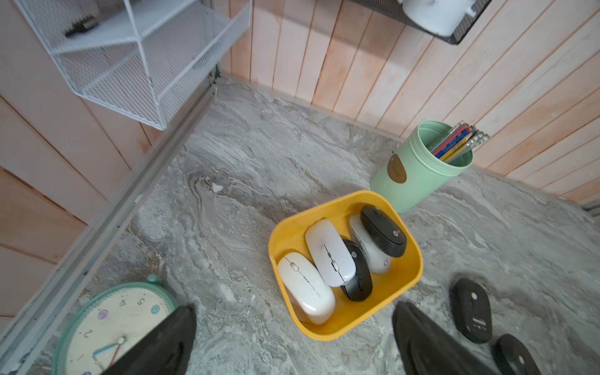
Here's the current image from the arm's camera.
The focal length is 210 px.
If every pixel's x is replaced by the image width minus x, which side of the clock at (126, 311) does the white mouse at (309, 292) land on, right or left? left
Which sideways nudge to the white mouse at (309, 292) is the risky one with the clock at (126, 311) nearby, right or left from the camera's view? left
